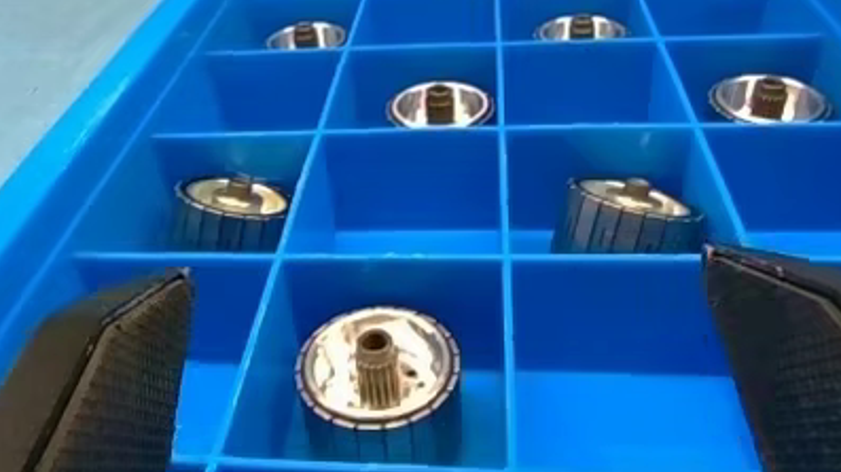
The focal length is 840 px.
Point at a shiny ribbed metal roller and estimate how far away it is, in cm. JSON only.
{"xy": [615, 216], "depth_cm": 20.0}
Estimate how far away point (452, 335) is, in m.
0.19
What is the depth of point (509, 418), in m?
0.14
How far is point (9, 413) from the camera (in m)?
0.07
